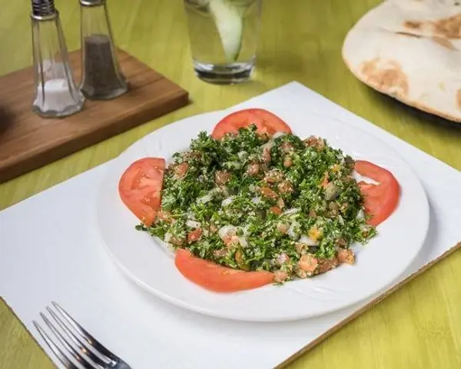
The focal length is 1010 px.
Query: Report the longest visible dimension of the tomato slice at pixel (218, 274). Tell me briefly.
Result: I make the tomato slice at pixel (218, 274) about 6.5 centimeters.
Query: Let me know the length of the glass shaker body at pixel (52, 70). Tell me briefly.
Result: Somewhere around 9.0 centimeters.
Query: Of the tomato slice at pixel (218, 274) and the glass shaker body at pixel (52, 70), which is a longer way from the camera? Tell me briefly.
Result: Looks like the glass shaker body.
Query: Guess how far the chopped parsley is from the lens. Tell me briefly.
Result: It's 72.5 centimeters away.
